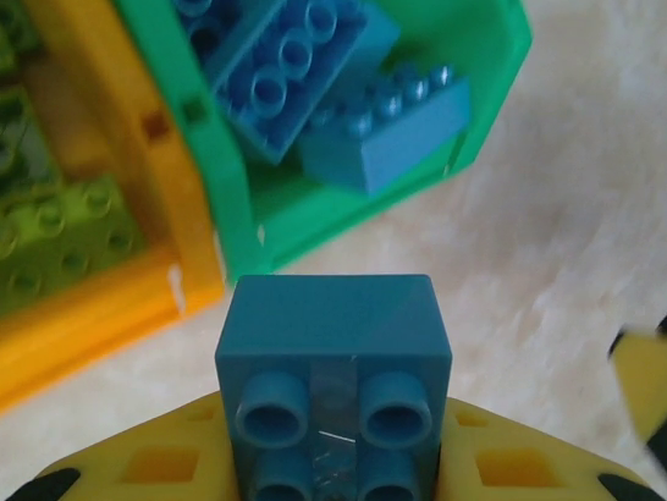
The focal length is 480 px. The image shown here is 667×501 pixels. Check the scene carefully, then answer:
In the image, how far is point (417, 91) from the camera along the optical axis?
0.544ft

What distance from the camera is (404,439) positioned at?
65 mm

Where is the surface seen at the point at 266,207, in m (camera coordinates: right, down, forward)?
(-0.023, -0.015, 0.163)

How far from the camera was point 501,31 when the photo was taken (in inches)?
6.40

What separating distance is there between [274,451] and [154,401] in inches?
5.67

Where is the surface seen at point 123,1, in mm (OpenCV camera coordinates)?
(-49, -58, 110)

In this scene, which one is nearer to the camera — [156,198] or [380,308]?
[380,308]

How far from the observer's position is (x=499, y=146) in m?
0.258

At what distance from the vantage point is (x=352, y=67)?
182mm

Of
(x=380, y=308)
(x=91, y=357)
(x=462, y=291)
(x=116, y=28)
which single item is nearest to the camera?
(x=380, y=308)

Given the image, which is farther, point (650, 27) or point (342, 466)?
point (650, 27)

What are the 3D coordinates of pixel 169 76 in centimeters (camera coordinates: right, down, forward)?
(-3.9, -4.2, 11.5)

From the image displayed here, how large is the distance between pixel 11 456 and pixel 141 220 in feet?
0.323

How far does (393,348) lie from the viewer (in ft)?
0.209

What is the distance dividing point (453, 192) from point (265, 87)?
128 mm

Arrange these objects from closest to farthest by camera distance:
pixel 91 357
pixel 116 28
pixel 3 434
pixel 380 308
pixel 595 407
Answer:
pixel 380 308 < pixel 116 28 < pixel 91 357 < pixel 3 434 < pixel 595 407

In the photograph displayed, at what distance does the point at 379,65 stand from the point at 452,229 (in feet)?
0.318

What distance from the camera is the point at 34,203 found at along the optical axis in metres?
0.161

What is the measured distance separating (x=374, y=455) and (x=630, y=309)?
0.999 ft

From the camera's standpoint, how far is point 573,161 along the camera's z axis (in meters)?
0.282

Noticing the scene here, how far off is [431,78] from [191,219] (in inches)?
4.11

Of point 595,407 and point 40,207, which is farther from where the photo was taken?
point 595,407

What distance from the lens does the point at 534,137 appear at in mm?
268
